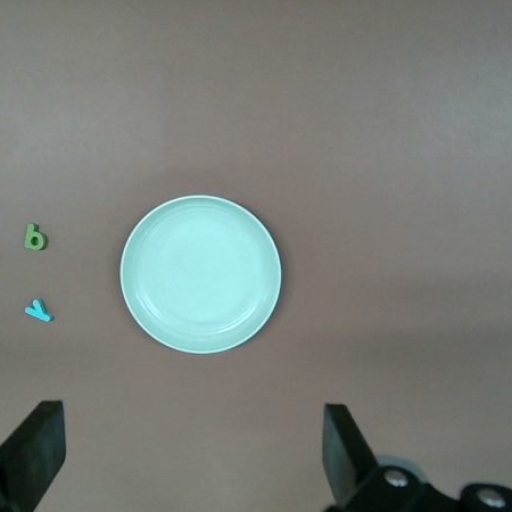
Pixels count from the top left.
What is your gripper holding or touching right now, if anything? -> My gripper isn't holding or touching anything.
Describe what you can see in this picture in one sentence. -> A round, pale mint-green plate sits on a plain brownish surface with two small letter-shaped pieces, one green and one blue, to its left, and dark gripper fingers show at the bottom edge.
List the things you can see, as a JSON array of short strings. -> ["pale mint-green plate", "green letter-shaped piece", "blue letter-shaped piece", "brownish surface", "dark gripper fingers"]
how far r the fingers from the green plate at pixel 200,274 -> Right now, the green plate at pixel 200,274 is 40.1 centimeters from the gripper tips.
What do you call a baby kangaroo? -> A joey
